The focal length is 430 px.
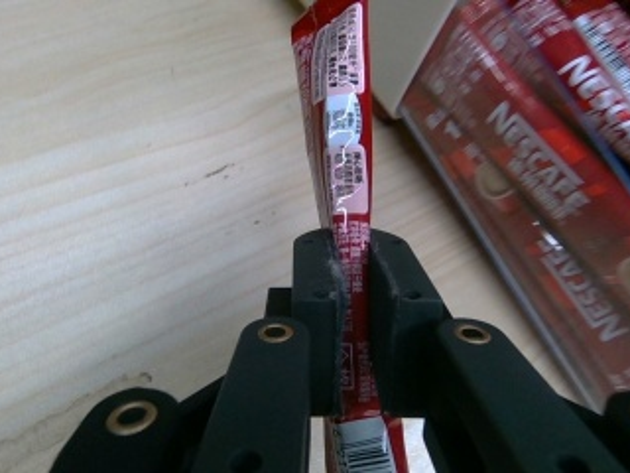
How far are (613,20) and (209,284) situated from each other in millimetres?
170

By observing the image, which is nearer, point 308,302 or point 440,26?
point 308,302

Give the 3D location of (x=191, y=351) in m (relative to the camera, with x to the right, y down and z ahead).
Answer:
(-0.040, 0.037, 0.137)

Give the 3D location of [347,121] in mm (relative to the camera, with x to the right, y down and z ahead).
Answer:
(7, -26, 97)

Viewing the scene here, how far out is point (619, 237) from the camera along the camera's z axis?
0.388 feet

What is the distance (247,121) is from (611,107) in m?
0.126

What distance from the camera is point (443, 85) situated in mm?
146

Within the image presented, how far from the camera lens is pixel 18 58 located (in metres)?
0.168

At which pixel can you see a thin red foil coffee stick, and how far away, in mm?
[339, 148], 97 mm

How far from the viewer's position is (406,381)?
0.078m

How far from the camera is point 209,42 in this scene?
0.632 feet

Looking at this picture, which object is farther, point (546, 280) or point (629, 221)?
point (546, 280)

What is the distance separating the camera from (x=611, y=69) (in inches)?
4.74

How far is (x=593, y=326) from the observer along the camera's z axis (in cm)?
13.9

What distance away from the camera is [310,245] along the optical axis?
0.095 m

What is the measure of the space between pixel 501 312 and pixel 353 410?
0.102 metres

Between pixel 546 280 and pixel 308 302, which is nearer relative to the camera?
pixel 308 302
